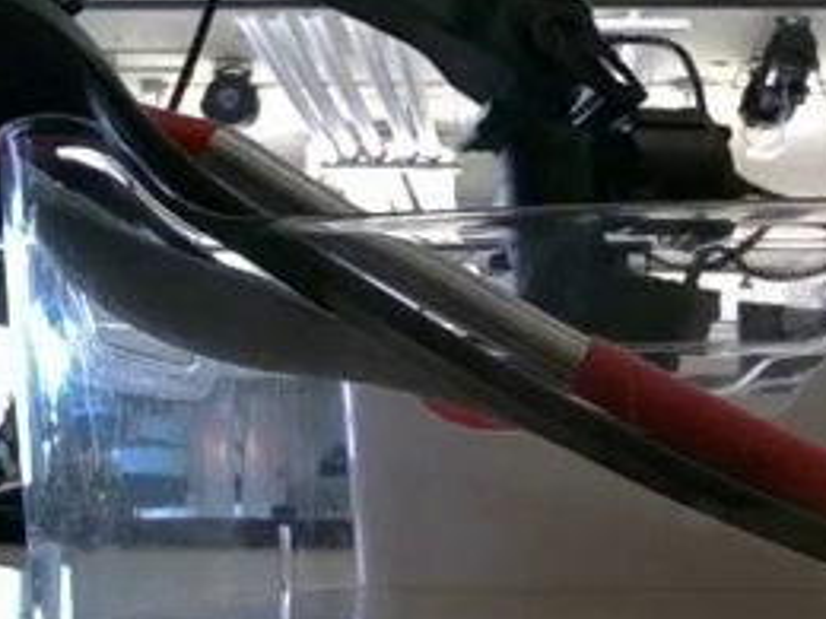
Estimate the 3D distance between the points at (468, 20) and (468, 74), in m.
0.04
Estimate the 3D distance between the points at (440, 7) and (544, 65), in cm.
6.1
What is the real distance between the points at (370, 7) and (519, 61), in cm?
8.2
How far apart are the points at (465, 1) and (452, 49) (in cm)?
2.5
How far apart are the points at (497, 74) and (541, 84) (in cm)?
2.5
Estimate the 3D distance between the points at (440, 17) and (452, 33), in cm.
1.1
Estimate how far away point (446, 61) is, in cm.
55.9
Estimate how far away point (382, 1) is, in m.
0.53
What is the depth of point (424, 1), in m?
0.53
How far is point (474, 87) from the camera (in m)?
0.57
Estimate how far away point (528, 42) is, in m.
0.53
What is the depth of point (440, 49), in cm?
55.0
